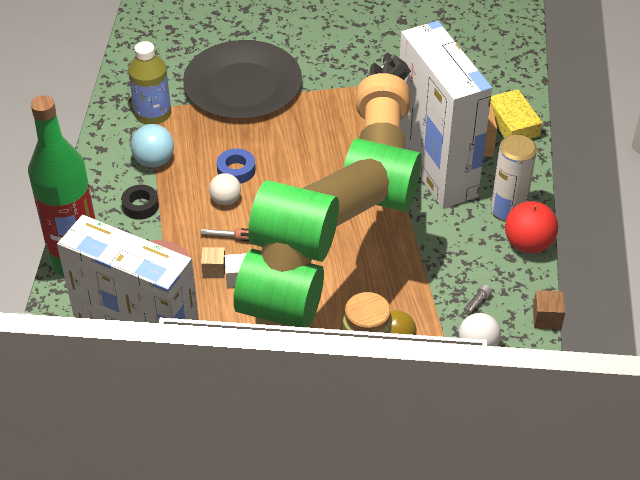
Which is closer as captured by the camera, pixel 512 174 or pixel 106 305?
pixel 106 305

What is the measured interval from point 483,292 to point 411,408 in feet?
2.323

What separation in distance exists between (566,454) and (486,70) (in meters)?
1.107

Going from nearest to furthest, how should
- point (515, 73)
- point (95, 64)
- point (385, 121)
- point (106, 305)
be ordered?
point (106, 305) → point (385, 121) → point (515, 73) → point (95, 64)

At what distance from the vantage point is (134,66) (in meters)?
1.970

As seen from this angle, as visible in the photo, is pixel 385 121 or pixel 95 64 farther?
pixel 95 64

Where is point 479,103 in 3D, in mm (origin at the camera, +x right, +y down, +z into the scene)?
(224, -191, 1779)

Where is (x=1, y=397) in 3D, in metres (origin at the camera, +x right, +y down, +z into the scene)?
(-0.286, 0.142, 1.141)

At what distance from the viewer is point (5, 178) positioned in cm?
287.7

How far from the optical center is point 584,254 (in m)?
2.722

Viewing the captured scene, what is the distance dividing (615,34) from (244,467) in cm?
230.7

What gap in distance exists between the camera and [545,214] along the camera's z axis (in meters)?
1.813

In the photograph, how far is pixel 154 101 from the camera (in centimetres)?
200.3

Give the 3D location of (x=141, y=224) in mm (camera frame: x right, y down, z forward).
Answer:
(-266, -23, 1894)

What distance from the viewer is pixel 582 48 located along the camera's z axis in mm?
3182

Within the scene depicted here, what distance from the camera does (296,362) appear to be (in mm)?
1063

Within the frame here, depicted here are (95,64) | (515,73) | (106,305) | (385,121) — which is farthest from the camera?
(95,64)

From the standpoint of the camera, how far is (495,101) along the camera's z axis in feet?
6.627

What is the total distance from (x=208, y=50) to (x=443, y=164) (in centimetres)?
50.6

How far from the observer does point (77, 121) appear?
3004mm

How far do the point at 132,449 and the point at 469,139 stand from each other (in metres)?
0.822

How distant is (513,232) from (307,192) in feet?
1.291
